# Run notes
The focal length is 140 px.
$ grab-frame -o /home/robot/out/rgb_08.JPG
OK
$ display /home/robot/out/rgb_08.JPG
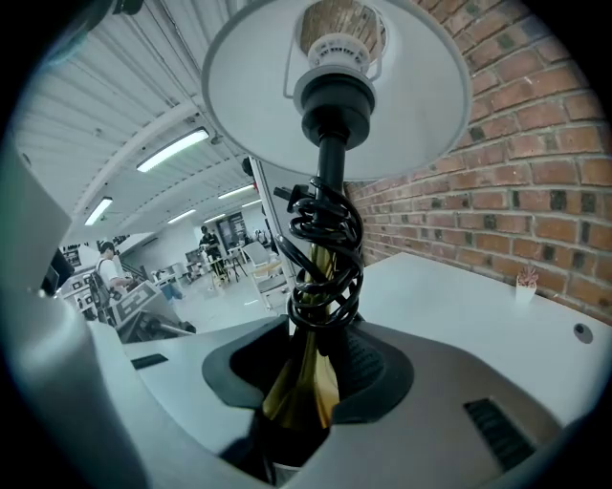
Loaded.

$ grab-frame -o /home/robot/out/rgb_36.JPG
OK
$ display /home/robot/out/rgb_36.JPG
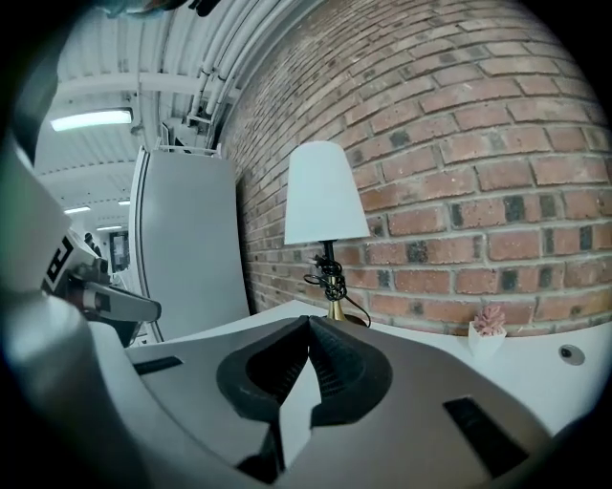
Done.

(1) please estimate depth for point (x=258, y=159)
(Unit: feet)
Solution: 2.2
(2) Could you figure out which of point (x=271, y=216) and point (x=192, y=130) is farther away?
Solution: point (x=192, y=130)
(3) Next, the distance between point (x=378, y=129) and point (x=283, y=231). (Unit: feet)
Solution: 1.5
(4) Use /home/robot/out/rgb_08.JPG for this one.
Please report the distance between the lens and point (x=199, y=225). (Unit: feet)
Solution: 12.2
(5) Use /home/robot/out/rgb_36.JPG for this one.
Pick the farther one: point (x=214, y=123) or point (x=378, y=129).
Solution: point (x=214, y=123)
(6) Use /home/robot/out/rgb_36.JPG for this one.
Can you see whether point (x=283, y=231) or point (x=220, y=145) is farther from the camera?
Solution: point (x=220, y=145)
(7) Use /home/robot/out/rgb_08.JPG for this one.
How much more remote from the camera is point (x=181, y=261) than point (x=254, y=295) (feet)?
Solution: 3.8
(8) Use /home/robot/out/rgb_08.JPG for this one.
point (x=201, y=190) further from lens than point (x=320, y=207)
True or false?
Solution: true
